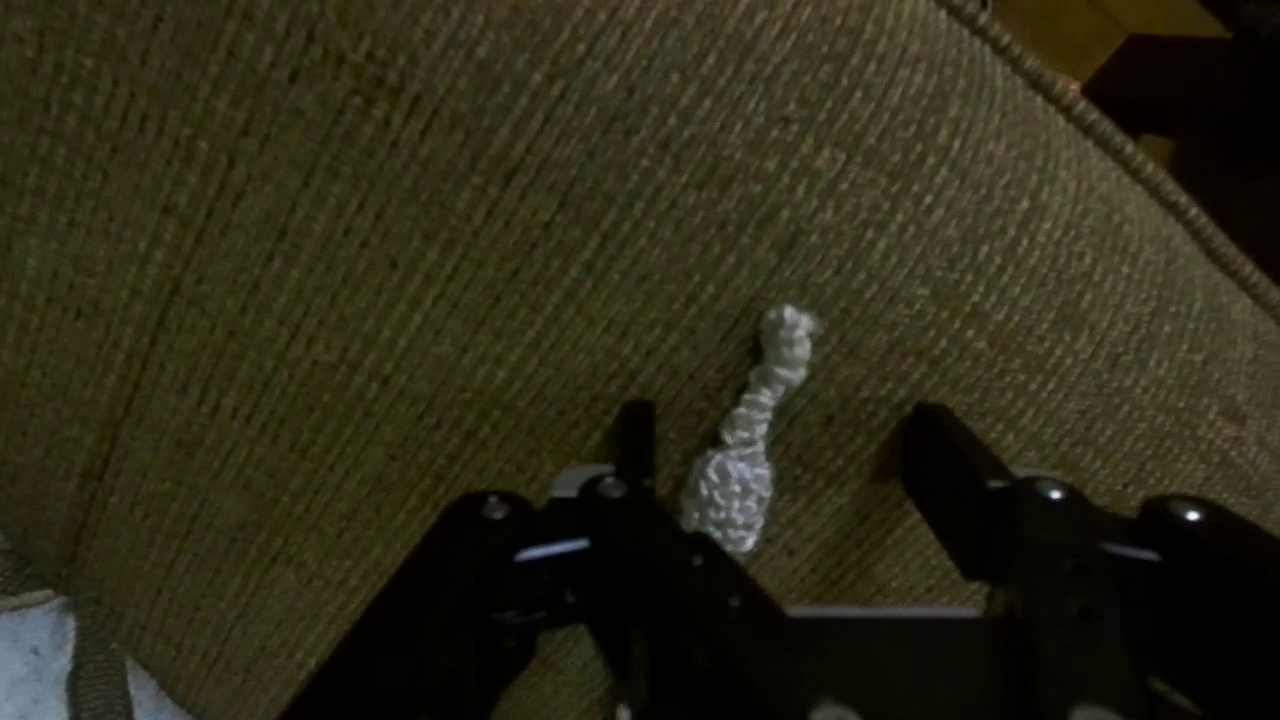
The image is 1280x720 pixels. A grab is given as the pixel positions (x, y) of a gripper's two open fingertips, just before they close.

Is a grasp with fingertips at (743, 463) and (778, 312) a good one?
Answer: No

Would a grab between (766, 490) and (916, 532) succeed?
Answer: No

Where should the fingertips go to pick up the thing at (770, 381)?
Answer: [[655, 396], [827, 429]]

